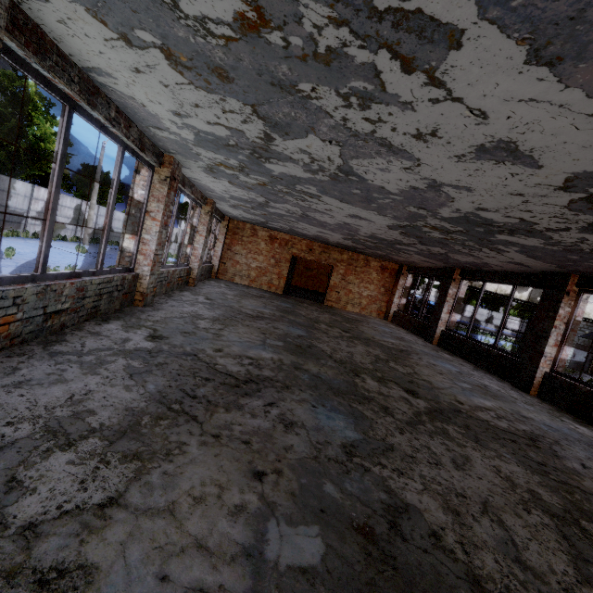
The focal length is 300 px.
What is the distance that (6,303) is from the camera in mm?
3105

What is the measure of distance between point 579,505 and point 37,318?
6.46m

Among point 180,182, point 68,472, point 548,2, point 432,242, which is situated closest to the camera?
point 548,2

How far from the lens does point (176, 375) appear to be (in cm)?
368

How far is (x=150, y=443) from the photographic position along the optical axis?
241cm

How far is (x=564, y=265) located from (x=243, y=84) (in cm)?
767

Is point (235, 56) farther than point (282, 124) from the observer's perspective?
No

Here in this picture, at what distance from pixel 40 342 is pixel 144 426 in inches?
84.8

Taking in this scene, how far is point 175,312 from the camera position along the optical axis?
6621 millimetres

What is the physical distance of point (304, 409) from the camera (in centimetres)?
368

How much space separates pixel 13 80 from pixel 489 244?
31899mm

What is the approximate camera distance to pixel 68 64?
313cm

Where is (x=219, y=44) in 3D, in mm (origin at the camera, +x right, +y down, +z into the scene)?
(-608, -1977, 2330)

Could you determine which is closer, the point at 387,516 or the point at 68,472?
the point at 68,472

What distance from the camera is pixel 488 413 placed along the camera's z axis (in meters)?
5.32

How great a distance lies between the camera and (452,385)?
21.5ft

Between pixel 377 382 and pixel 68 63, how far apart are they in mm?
6075

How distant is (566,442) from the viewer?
4895 mm

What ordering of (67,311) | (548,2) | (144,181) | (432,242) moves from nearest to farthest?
(548,2) → (67,311) → (144,181) → (432,242)

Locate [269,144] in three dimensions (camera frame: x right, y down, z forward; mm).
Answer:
(-376, -2096, 4078)

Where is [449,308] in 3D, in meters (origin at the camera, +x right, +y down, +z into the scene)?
(6.16, 0.47, 11.91)

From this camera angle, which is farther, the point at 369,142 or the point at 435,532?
the point at 369,142

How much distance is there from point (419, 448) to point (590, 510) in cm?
174
